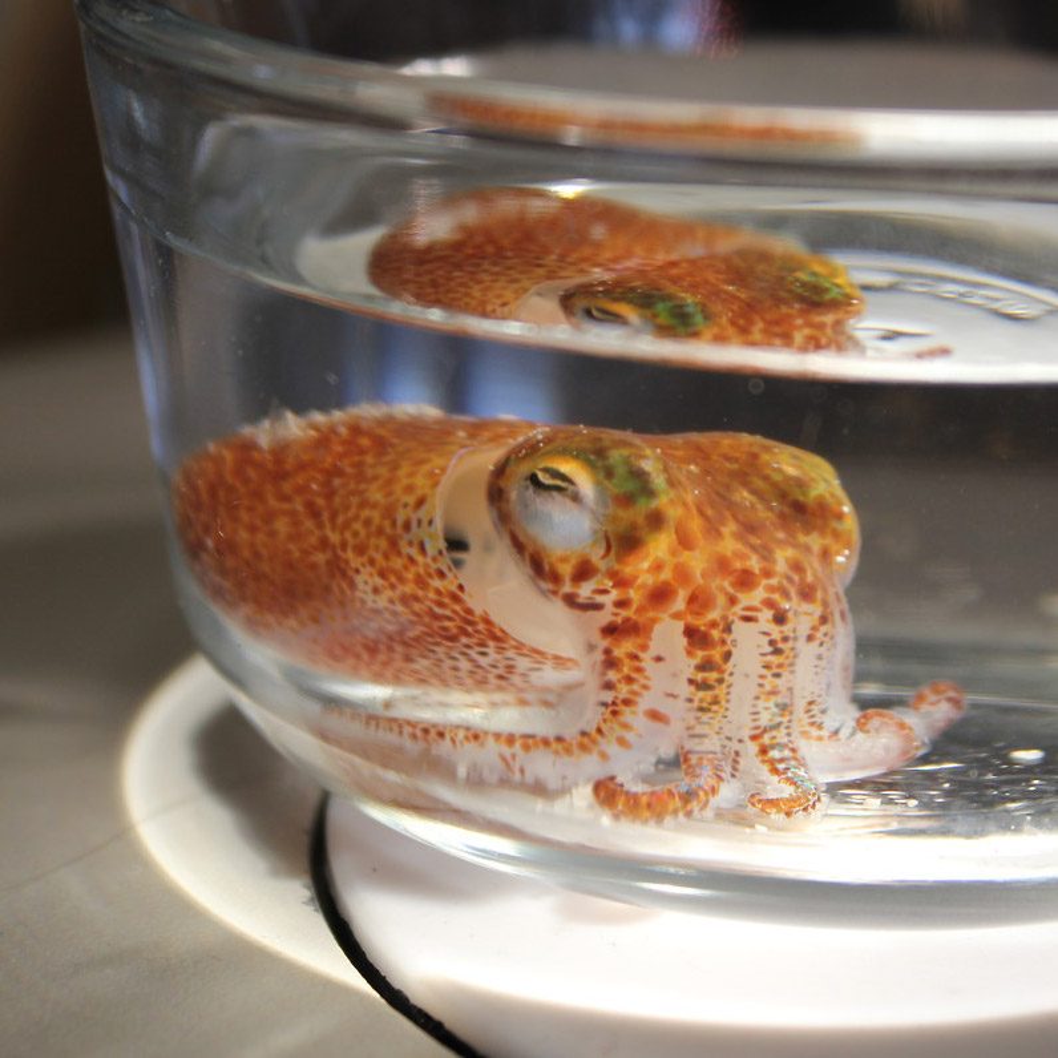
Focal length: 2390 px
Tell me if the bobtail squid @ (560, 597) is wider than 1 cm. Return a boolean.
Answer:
true
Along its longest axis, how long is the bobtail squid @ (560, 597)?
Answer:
close to 5.0 cm
